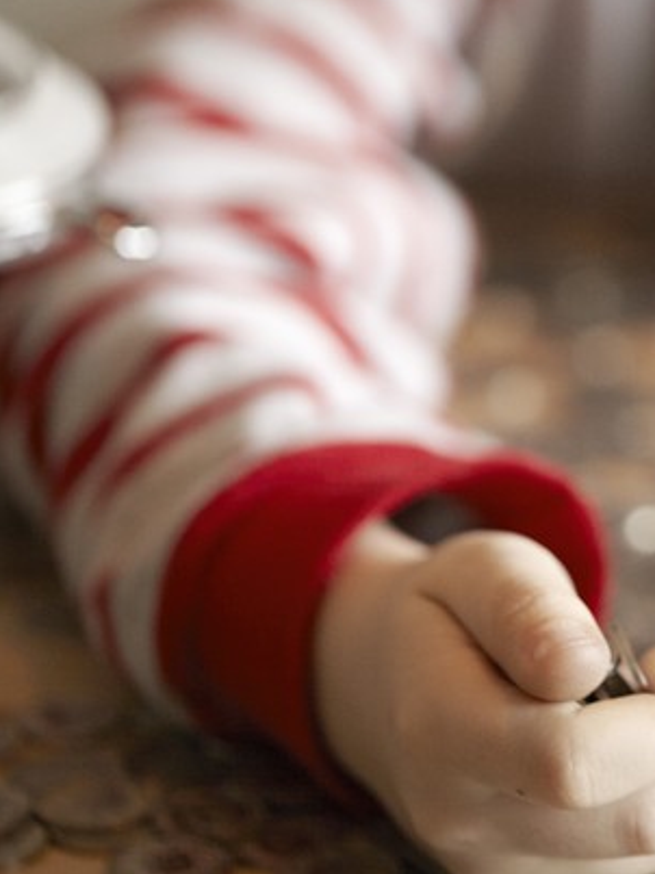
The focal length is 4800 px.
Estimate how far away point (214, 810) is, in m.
0.935
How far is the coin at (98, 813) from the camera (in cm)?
93.2
